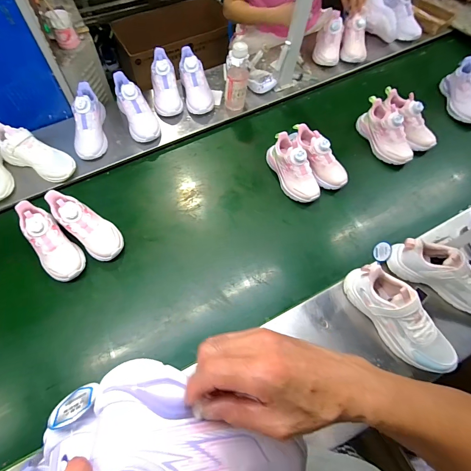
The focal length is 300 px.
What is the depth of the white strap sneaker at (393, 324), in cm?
58.6
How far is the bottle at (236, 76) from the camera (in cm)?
85.1
